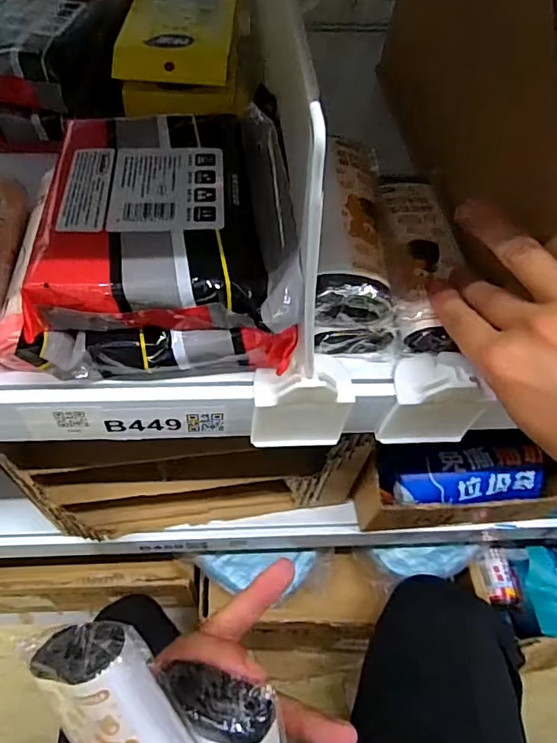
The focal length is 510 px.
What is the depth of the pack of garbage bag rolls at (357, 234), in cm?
32.6
